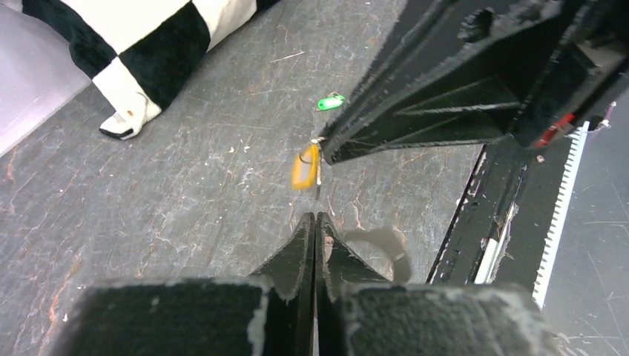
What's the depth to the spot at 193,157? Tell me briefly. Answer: About 521 millimeters.
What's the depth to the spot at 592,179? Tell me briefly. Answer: About 460 millimeters.
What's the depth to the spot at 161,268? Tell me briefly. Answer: About 435 millimeters.
